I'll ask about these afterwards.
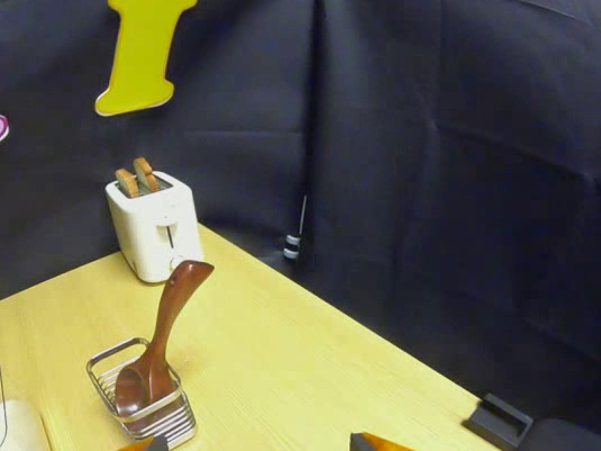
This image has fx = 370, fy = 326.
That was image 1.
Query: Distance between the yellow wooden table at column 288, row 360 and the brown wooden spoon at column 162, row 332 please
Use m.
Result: 0.191
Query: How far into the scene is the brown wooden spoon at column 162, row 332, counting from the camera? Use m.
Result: 0.283
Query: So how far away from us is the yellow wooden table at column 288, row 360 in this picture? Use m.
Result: 0.417
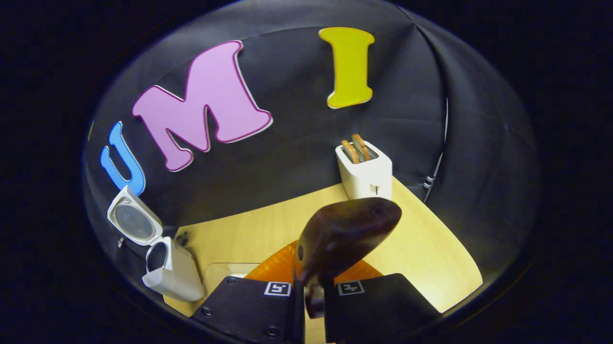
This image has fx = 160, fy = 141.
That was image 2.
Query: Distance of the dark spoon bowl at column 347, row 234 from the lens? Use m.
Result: 0.052
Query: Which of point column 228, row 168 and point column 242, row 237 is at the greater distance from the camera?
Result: point column 242, row 237
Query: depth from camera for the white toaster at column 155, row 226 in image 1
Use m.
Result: 0.548
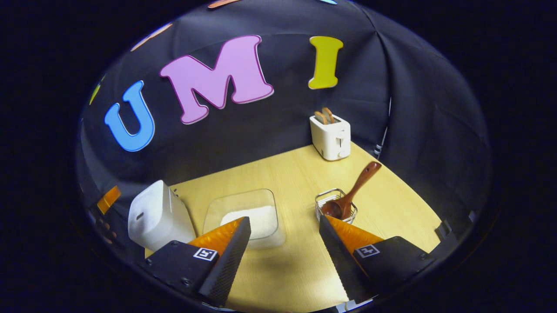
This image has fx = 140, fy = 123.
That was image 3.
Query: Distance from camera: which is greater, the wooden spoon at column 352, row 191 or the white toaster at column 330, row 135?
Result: white toaster
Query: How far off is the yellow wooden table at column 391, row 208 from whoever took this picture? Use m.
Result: 0.289
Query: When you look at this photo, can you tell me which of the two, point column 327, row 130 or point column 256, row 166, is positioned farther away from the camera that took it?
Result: point column 256, row 166
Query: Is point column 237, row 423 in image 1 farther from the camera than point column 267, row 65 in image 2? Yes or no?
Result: Yes.
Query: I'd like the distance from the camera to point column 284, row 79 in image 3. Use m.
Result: 0.440
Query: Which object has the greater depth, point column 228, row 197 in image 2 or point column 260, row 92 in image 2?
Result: point column 228, row 197 in image 2
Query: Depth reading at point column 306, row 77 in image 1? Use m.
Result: 0.746
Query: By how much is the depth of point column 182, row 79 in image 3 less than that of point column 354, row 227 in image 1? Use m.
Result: 0.471
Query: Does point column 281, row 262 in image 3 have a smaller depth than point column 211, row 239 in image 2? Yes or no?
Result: Yes.
